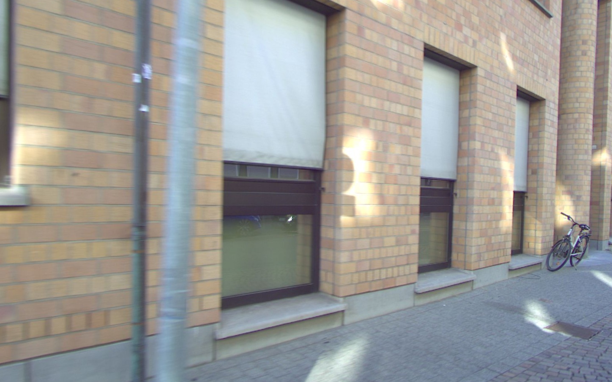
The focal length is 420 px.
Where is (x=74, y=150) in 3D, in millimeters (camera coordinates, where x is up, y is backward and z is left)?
(273, -2989, 1632)

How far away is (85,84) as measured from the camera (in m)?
3.03

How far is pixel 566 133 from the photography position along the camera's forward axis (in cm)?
1053

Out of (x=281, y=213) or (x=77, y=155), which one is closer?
(x=77, y=155)

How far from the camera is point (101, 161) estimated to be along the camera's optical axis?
10.1 feet

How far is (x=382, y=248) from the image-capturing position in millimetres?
5123

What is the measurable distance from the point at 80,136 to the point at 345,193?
2684 mm

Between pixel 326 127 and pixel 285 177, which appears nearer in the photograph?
pixel 285 177

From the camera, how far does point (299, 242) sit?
16.5 feet

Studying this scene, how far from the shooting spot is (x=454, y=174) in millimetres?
6752

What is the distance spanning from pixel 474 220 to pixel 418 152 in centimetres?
187

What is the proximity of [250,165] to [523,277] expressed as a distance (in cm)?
575

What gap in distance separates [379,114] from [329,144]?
29.3 inches

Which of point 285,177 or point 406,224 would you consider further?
point 406,224

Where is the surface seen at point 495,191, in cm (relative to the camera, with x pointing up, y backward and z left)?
(-1, -707, -323)

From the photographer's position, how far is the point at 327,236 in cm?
490

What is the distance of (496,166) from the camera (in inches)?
278

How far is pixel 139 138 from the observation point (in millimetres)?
3073

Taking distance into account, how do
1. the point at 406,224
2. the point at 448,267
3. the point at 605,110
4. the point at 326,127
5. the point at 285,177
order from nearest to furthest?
the point at 285,177, the point at 326,127, the point at 406,224, the point at 448,267, the point at 605,110

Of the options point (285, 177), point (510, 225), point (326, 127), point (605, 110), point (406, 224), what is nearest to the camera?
point (285, 177)

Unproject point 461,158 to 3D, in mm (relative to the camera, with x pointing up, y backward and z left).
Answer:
(509, -6832, -2541)

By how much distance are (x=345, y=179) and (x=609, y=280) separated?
6.33 metres

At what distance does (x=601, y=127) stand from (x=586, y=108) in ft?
8.63
